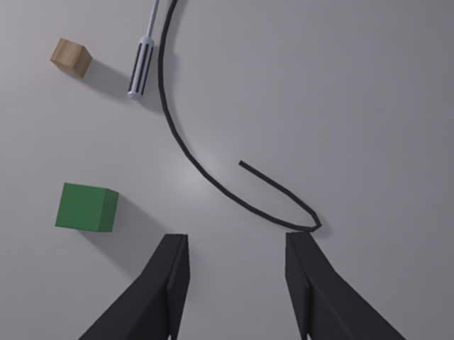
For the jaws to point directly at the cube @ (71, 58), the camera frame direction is up.
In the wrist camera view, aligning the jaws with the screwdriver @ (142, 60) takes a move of 0.095 metres left and 0.081 metres up.
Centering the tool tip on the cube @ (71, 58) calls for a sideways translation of 0.163 metres left.
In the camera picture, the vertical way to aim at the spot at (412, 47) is up.
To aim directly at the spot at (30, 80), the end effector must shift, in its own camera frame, up.
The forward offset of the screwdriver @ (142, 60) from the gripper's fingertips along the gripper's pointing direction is 0.258 metres.
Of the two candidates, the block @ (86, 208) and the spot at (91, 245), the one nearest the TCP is the block @ (86, 208).
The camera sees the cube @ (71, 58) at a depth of 0.344 metres.
